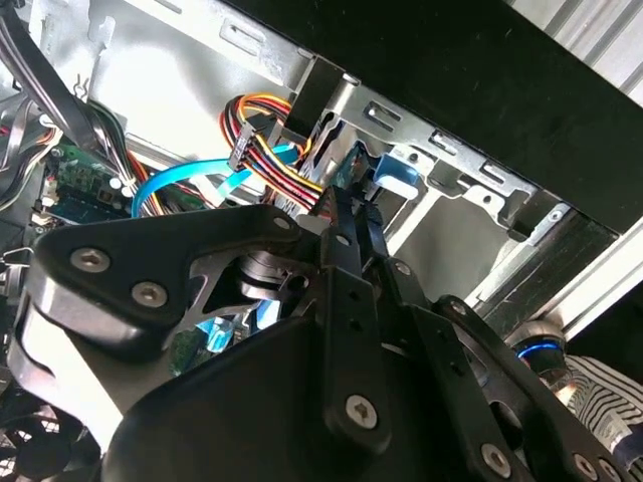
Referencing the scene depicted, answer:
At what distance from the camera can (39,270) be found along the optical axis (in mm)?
66

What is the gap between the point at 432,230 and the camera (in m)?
0.257

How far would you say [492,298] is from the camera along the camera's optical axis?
0.547ft

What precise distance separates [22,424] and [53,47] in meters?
0.307

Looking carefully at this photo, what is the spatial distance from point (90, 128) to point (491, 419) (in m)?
0.194

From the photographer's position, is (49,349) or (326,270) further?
(326,270)

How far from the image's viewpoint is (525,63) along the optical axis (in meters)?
0.112

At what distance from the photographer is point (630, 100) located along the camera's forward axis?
0.121 m

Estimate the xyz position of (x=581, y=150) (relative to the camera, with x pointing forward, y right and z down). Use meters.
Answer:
(0.127, 0.085, -0.029)

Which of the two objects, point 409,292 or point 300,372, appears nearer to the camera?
point 300,372

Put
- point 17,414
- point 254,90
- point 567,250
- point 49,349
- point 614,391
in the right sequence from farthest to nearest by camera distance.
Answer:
point 614,391 → point 17,414 → point 254,90 → point 567,250 → point 49,349

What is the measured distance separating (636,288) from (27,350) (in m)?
0.822

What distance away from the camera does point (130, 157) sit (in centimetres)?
23.2

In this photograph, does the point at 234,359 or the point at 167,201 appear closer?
the point at 234,359

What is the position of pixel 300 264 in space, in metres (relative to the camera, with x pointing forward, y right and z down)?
(0.109, -0.005, 0.007)

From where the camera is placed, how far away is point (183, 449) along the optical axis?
2.13 inches

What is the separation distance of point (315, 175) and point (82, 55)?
0.474ft

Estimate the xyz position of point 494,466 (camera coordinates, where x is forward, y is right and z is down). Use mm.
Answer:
(65, 29, 37)

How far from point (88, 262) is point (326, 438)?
51 millimetres

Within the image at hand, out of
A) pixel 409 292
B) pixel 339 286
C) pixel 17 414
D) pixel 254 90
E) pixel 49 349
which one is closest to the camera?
pixel 49 349

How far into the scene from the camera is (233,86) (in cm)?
27.9

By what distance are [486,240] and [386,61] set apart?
108 millimetres

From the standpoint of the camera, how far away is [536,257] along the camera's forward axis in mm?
155
